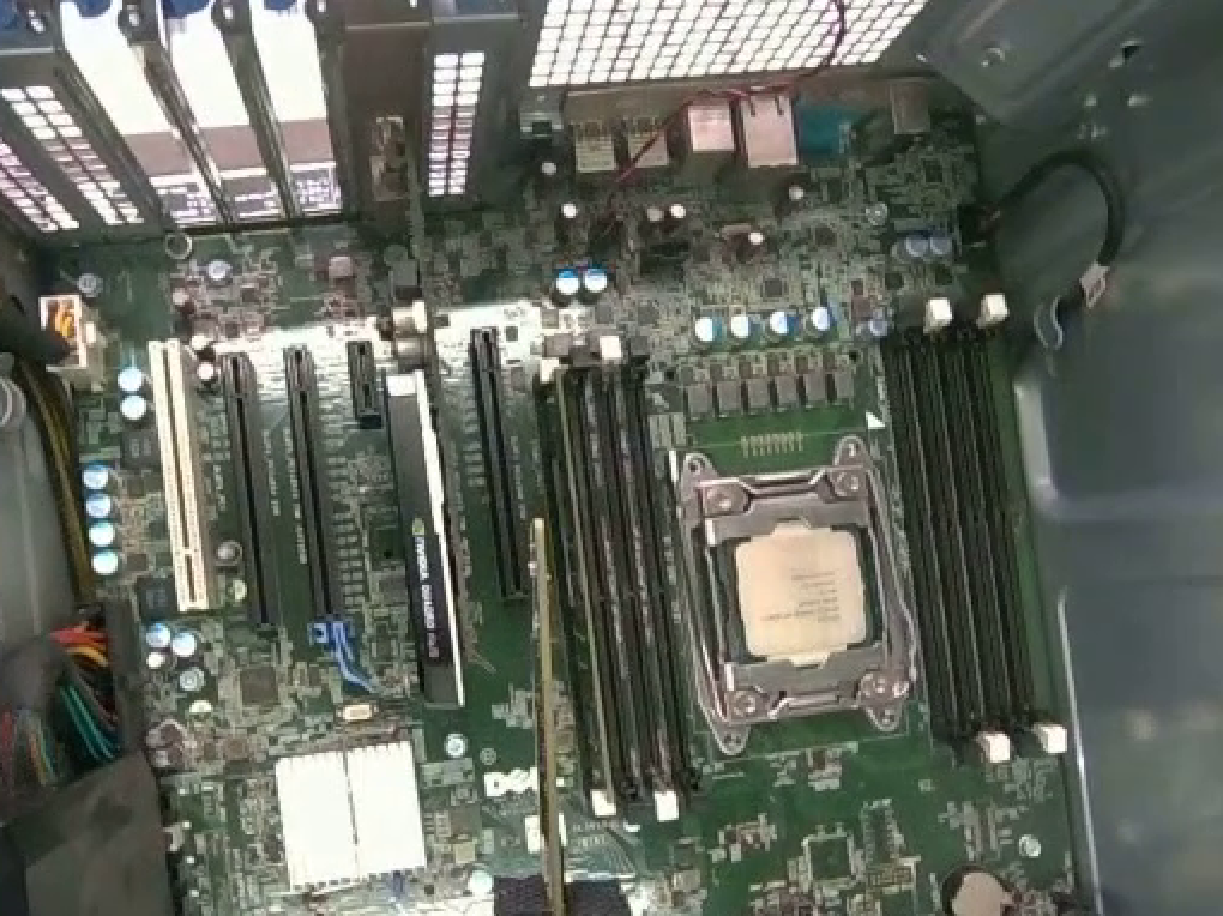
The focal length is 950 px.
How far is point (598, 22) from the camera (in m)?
0.257
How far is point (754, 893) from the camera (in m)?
0.323
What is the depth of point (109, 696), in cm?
28.5
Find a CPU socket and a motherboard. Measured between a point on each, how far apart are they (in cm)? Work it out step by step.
CPU socket: pixel (802, 629), depth: about 32.0 cm
Motherboard: pixel (727, 396), depth: about 32.2 cm
Gap across the image: about 8.3 cm
Depth gap = 32.2 - 32.0 = 0.2 cm
Total distance = sqrt(gap across the image^2 + depth gap^2) = sqrt(8.3^2 + 0.2^2) = 8.3 cm
